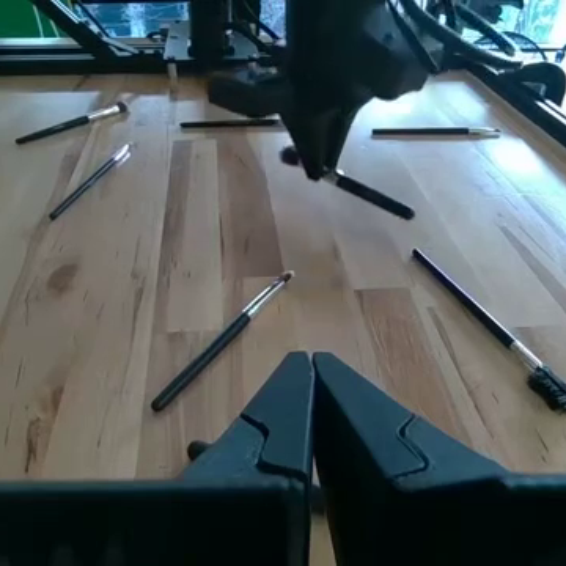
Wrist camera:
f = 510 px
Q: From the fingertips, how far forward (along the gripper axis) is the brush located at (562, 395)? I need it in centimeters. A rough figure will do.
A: about 14 cm
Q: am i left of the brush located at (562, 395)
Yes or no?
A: yes
